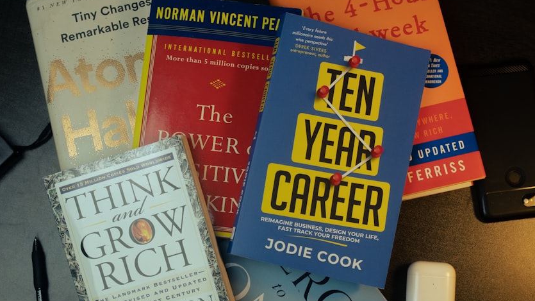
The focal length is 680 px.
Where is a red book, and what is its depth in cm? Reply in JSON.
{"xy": [207, 88], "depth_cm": 61.9}
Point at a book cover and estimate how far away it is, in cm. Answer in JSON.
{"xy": [331, 152], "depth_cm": 58.8}
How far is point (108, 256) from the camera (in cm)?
60.1
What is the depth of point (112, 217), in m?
0.60
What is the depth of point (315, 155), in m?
0.59
